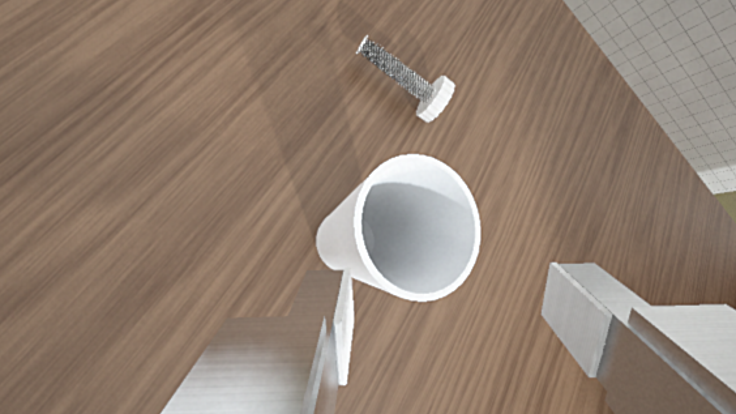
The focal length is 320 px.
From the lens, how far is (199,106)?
0.732ft

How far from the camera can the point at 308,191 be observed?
0.242 m

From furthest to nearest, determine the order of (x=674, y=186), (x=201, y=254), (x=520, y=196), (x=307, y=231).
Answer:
(x=674, y=186) > (x=520, y=196) > (x=307, y=231) > (x=201, y=254)

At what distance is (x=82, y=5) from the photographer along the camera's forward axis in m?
0.208

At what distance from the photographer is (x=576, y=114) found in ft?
1.266

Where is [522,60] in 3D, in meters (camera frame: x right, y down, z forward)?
(0.178, -0.167, 0.361)

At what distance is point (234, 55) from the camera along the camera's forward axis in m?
0.238

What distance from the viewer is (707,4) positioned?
1.608 feet

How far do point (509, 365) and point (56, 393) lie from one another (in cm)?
31.8

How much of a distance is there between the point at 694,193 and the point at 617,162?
20.2cm

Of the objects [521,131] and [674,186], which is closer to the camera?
[521,131]

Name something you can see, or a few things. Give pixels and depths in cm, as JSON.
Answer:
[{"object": "bolt", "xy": [410, 80], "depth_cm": 26.5}, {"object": "cup", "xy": [405, 230], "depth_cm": 21.3}]

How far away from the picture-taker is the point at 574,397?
312 mm

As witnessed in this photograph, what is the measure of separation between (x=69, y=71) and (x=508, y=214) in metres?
0.347

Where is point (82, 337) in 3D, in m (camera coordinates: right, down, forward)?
(-0.154, 0.071, 0.181)

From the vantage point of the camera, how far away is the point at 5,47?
0.191 metres

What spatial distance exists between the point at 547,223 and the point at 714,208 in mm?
410

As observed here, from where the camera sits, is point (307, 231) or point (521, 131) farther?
point (521, 131)
